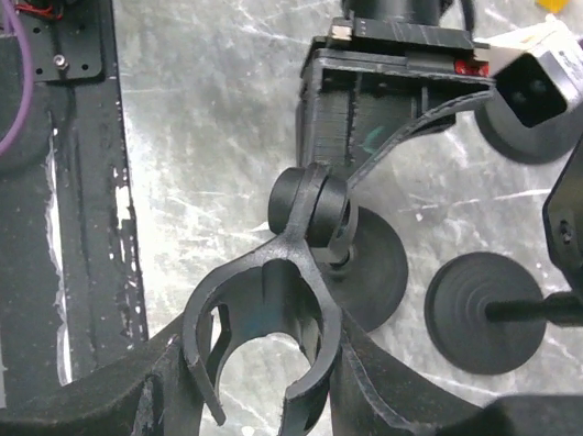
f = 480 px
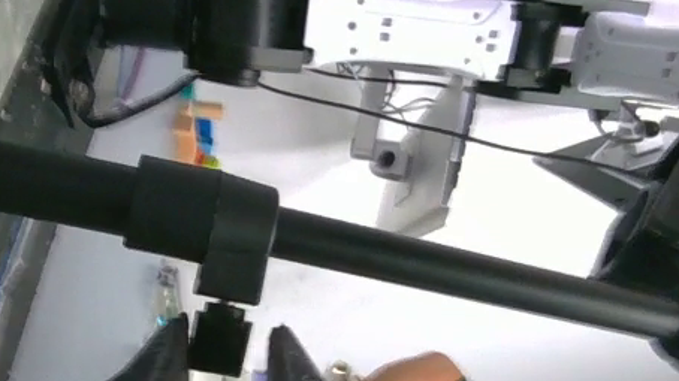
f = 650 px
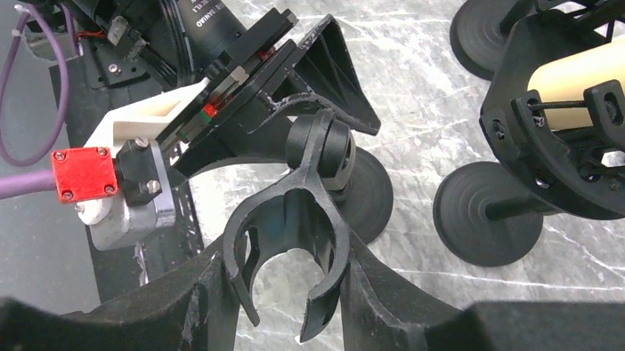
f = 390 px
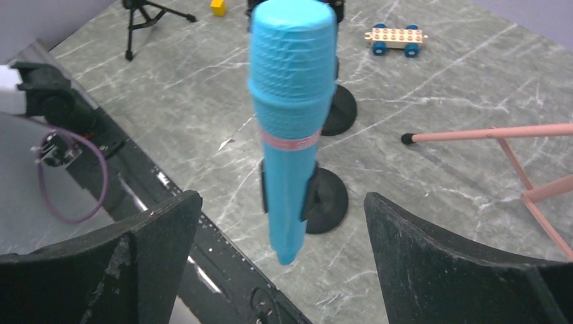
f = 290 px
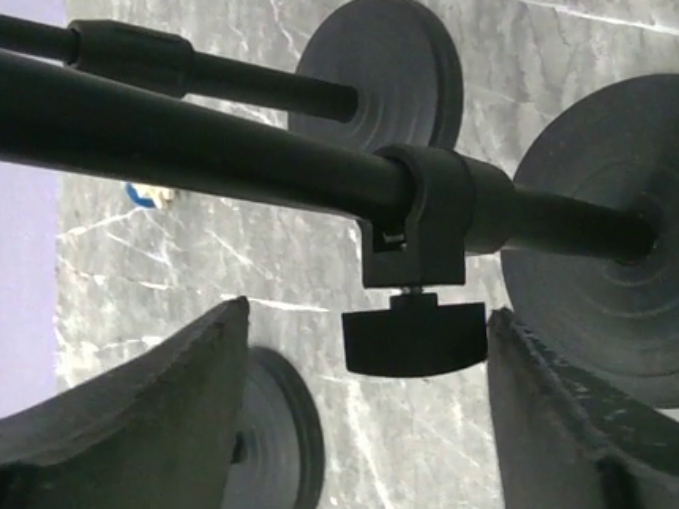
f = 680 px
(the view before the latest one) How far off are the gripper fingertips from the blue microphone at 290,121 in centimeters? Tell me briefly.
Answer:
It's 4cm.
